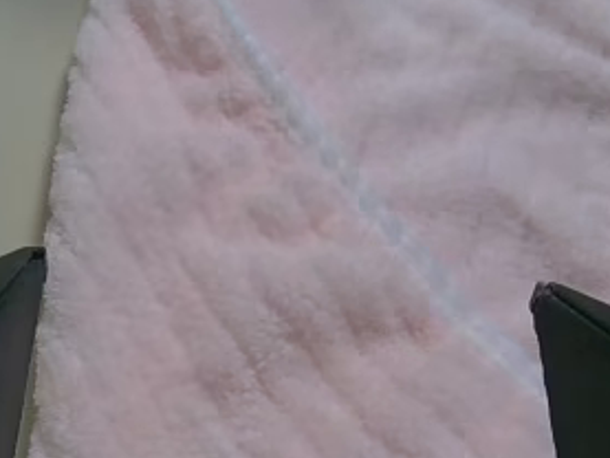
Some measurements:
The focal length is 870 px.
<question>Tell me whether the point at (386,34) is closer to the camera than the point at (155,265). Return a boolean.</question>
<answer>false</answer>
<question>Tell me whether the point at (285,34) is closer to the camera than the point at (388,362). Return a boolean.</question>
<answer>false</answer>
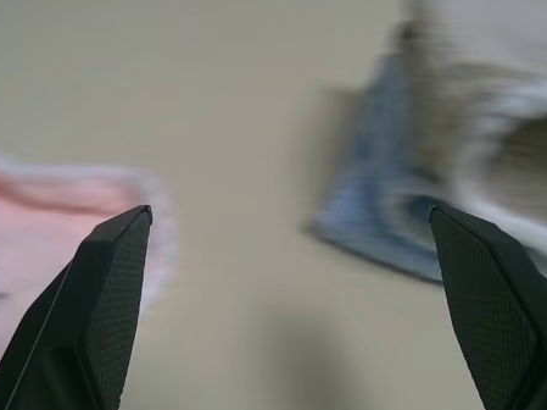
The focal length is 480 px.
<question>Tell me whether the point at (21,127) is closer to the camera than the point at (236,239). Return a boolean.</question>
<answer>false</answer>
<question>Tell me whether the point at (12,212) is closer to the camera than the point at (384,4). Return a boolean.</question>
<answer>true</answer>
